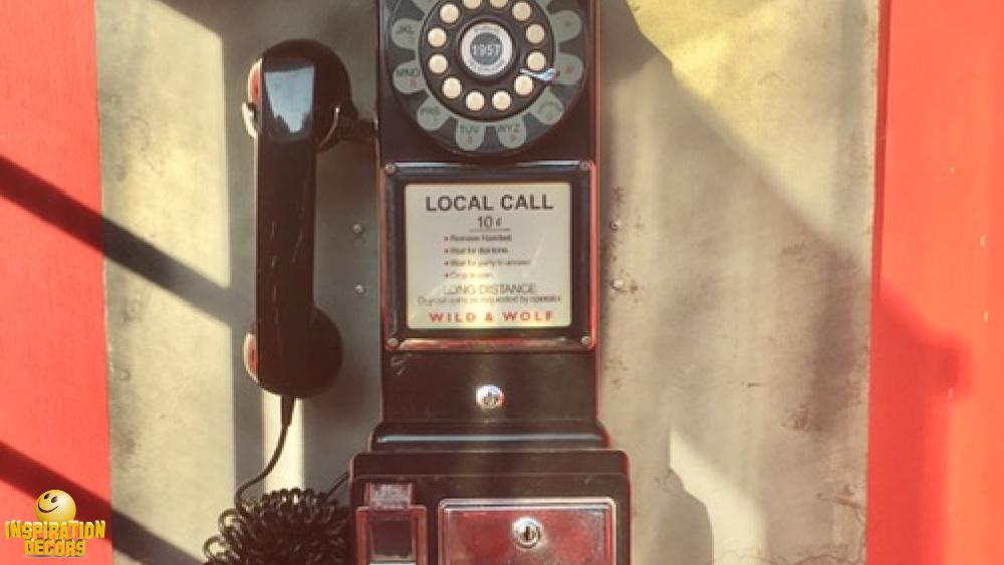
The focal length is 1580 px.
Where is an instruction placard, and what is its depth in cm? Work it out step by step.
Pixel: (489, 255)
Opposite edges: (409, 255), (569, 255)
Size in the image = 569 - 409 = 160 px
True size ≈ 9.5 cm
Depth = focal length * true size / size in the image = 1580 * 9.5 / 160 = 93.8 cm
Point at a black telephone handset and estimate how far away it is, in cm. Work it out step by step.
Pixel: (287, 212)
Opposite edges: (287, 395), (299, 40)
Size in the image = sqrt((299 - 287)^2 + (395 - 40)^2) = 355 px
True size ≈ 21.3 cm
Depth = focal length * true size / size in the image = 1580 * 21.3 / 355 = 94.8 cm
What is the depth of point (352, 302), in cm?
111.0
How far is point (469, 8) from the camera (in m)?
0.916
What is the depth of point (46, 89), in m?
1.103
